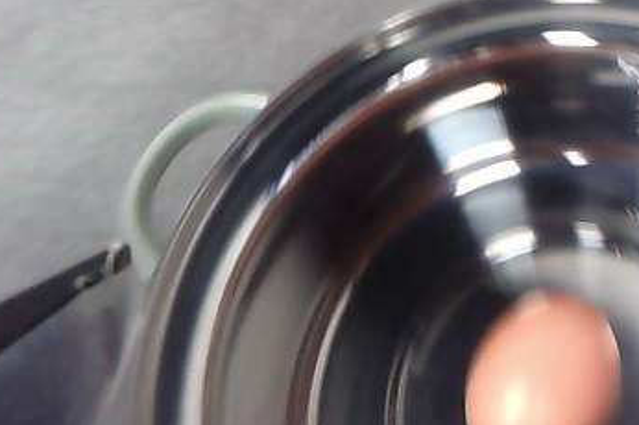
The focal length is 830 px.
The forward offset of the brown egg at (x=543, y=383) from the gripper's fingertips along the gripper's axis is 9.2cm.
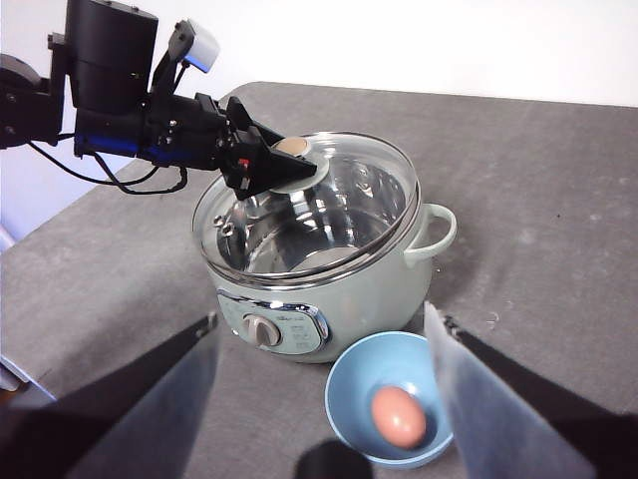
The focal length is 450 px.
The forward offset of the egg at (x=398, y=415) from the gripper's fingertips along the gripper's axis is 19.1cm.
